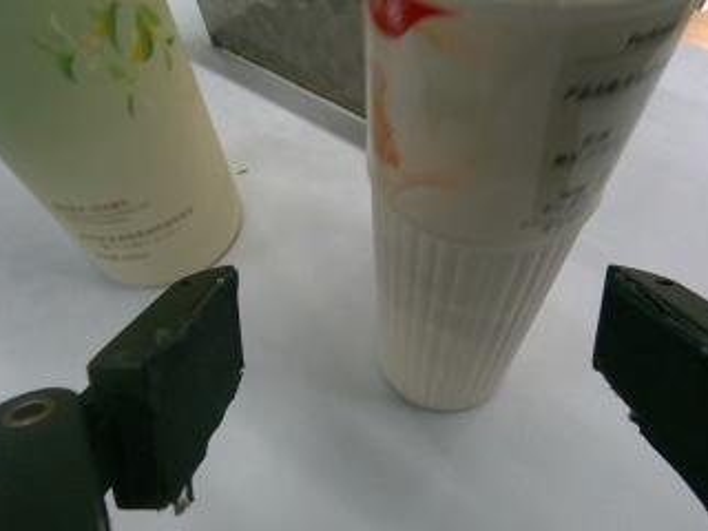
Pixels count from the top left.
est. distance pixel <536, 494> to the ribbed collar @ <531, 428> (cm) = Not found.
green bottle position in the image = <76, 133>
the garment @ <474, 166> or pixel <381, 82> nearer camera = Not in view.
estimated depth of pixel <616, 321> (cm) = 8.5
